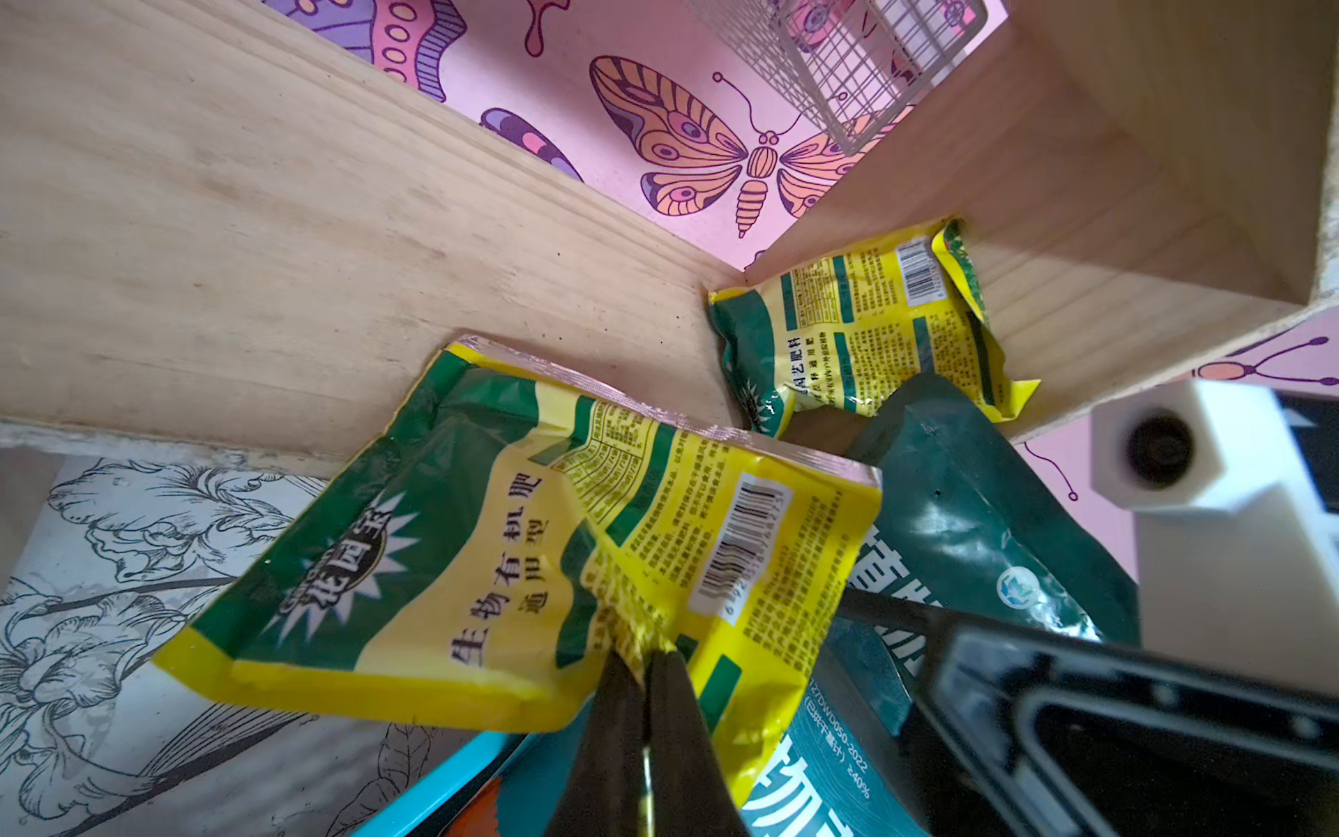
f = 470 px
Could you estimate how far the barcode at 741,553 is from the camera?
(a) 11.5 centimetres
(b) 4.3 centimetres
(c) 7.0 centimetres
a
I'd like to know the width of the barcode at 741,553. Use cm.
1.3 centimetres
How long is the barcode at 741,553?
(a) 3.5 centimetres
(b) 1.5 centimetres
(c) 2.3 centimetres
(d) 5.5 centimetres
a
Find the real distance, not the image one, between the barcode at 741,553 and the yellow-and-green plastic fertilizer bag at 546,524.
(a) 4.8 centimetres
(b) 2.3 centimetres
a
